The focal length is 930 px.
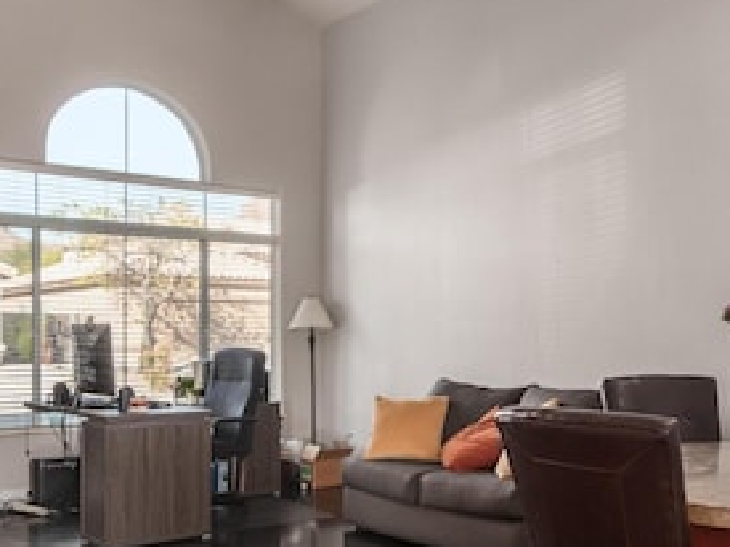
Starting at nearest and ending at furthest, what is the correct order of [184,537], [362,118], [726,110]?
[726,110]
[184,537]
[362,118]

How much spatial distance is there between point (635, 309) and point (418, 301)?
2168mm

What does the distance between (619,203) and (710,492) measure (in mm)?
3262

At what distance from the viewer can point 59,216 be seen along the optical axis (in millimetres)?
7180

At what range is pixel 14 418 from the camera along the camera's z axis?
695 cm

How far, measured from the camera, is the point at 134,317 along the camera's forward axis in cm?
748

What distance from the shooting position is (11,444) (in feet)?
22.6

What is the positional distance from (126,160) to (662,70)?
4128mm

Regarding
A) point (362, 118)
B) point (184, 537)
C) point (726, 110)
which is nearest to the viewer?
point (726, 110)

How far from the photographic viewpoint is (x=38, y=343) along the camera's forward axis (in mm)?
7081

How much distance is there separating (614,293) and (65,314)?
3986 mm

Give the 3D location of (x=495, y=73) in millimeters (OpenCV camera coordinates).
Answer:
(895, -1349, 6354)

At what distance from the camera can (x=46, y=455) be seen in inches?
277

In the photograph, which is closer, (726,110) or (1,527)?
(726,110)

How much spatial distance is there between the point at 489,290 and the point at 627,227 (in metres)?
1.31

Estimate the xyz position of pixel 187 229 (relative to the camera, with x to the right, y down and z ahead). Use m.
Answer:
(-1.33, -0.32, 7.69)

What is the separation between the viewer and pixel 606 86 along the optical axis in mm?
5437

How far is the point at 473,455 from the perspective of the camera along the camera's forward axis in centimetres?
494

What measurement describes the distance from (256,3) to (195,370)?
9.85 ft

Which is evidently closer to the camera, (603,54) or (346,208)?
(603,54)

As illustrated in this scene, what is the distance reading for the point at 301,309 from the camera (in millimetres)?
7795

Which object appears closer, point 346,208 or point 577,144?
point 577,144

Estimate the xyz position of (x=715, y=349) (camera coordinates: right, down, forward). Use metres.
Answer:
(1.83, 0.39, 4.65)
